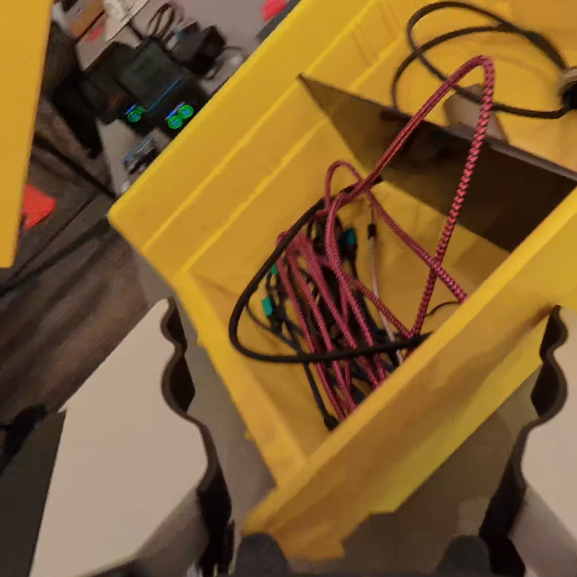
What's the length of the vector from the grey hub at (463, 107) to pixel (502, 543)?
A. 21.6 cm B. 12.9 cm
A
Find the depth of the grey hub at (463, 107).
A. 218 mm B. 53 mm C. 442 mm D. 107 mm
A
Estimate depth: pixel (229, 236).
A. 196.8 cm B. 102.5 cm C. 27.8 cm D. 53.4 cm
C
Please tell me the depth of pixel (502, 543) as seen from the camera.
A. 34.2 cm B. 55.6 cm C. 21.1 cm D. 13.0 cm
D
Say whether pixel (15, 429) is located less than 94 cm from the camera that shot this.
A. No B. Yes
A
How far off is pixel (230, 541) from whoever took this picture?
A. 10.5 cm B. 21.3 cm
B
